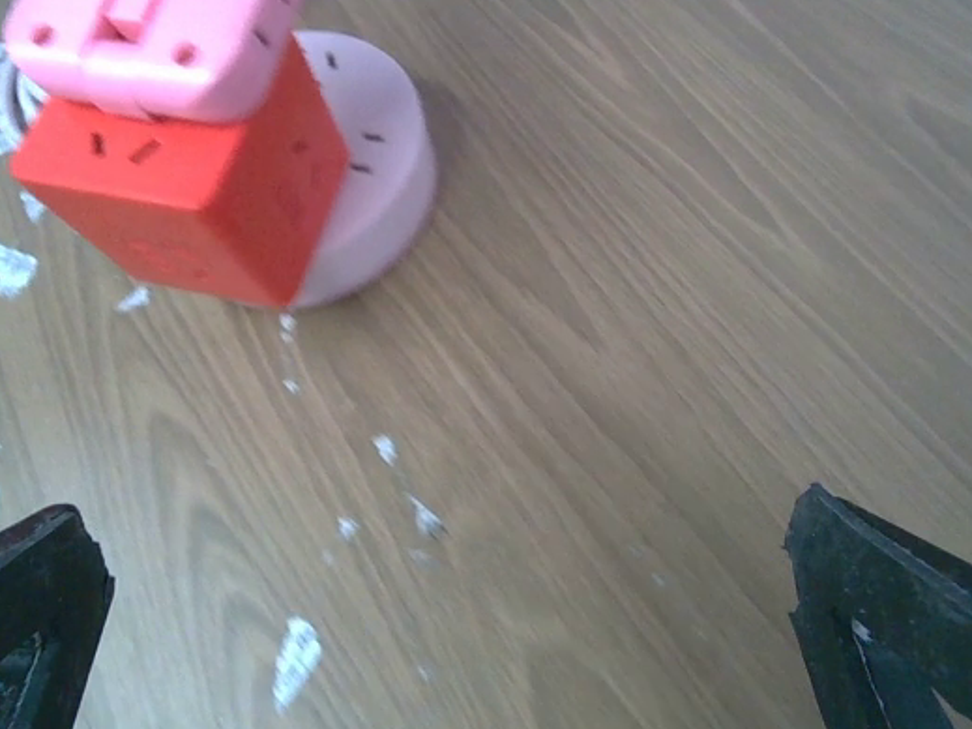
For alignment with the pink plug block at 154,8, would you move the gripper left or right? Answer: Left
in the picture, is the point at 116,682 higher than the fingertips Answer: No
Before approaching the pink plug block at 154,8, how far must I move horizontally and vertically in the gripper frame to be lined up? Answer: Left 0.068 meters, up 0.056 meters
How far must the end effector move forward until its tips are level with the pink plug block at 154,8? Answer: Around 0.110 meters
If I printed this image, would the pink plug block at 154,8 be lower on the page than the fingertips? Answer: No
